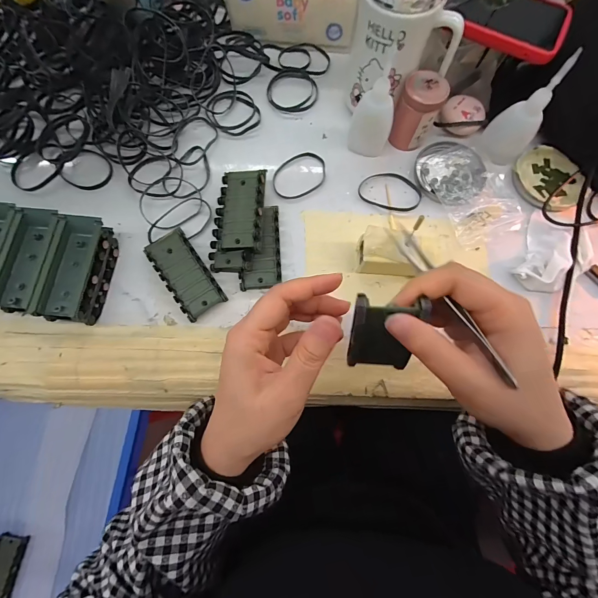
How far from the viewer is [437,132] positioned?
0.370 metres

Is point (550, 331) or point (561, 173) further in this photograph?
point (561, 173)

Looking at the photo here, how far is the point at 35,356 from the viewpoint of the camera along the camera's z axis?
0.290 meters

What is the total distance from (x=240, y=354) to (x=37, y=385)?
0.233 meters

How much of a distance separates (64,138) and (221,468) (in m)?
0.423

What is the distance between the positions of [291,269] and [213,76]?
25.7cm

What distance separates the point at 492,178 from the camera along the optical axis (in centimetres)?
33.8

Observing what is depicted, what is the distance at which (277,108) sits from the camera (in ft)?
1.228

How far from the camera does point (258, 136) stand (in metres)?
0.368

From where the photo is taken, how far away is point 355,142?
0.346 metres

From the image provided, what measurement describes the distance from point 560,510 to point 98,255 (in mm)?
417

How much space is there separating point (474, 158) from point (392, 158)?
0.093 m

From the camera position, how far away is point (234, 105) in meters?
0.374

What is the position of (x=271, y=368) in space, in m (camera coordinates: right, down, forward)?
(-0.018, 0.045, 0.196)

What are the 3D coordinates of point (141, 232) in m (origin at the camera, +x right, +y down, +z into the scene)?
(-0.170, -0.071, 0.326)

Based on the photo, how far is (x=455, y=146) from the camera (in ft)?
1.156

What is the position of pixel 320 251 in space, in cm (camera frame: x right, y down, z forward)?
(2.3, -5.1, 32.4)

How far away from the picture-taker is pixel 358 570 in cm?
36.5

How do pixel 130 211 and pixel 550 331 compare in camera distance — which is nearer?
pixel 550 331

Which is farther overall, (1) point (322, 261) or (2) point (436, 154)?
(2) point (436, 154)

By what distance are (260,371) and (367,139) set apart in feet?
0.922
